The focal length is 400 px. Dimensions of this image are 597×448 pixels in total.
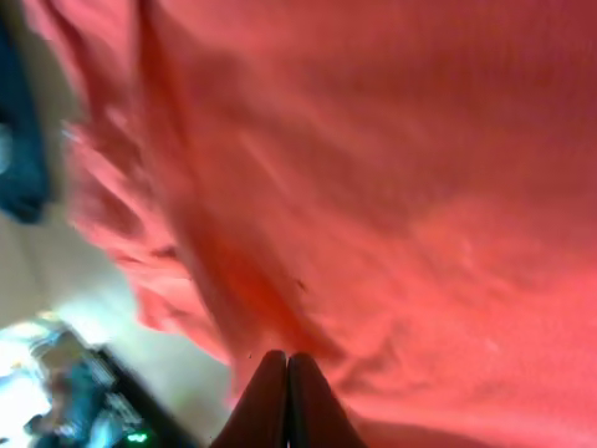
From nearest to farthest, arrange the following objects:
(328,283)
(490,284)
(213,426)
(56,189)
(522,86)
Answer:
(522,86) → (490,284) → (328,283) → (213,426) → (56,189)

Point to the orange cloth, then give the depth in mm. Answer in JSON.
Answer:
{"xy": [428, 212], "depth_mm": 115}

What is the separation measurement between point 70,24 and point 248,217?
163 mm

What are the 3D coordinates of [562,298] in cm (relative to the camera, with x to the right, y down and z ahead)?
(6.6, 1.8, 10.2)

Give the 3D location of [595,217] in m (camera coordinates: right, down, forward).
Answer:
(0.066, -0.002, 0.091)

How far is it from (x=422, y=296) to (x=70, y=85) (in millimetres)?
292

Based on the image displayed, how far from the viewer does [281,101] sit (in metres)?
0.13

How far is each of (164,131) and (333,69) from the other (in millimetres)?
86

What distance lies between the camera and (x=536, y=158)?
9.4 cm

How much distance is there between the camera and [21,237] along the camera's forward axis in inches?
29.25

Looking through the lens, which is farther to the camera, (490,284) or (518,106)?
(490,284)

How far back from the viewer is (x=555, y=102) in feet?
0.28

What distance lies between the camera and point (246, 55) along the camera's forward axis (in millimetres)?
134

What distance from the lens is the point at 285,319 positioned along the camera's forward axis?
0.568 ft

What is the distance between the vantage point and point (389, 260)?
13.1 centimetres

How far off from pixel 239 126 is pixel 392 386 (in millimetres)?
114

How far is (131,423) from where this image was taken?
486mm
